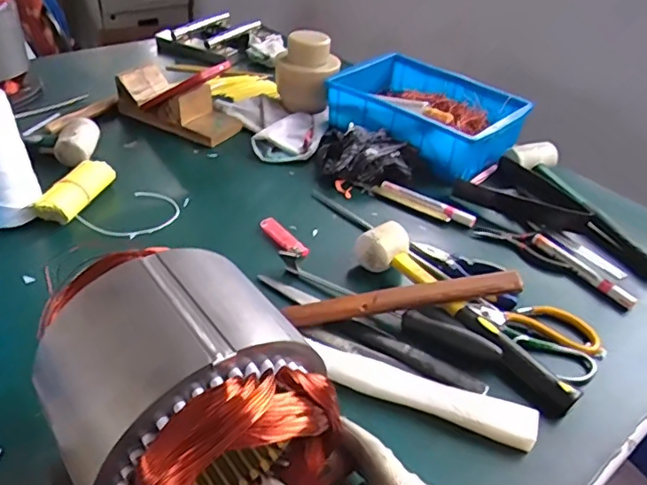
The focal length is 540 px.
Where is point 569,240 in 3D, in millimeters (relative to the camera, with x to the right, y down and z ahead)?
(329, -3, 725)

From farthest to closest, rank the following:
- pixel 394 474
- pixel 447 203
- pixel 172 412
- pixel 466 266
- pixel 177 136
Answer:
pixel 177 136 → pixel 447 203 → pixel 466 266 → pixel 394 474 → pixel 172 412

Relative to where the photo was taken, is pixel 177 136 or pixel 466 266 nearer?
pixel 466 266

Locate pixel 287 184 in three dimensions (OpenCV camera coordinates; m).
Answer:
(-0.053, -0.085, 0.794)

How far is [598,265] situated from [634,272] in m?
0.067

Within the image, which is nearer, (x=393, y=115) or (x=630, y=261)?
(x=630, y=261)

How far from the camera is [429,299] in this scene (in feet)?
1.895

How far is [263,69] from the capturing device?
3.835ft

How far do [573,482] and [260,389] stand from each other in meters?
0.330

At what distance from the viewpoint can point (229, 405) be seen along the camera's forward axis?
0.286 metres

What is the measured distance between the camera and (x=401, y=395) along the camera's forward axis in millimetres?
498

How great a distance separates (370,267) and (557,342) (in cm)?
21.9

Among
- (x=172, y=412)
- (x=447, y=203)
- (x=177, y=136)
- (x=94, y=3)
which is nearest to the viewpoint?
(x=172, y=412)

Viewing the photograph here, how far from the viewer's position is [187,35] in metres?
1.187

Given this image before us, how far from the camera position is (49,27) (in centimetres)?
154.4

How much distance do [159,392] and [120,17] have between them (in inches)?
101.05

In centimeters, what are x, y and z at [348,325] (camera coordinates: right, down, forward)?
(2.7, 8.9, 58.6)

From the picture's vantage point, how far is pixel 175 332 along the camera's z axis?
11.75 inches

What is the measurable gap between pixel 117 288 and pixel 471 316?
0.387 m

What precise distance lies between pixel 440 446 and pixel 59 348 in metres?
0.332

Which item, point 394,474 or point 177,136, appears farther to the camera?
point 177,136

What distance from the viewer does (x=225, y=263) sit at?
0.376 m

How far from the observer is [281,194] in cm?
77.1
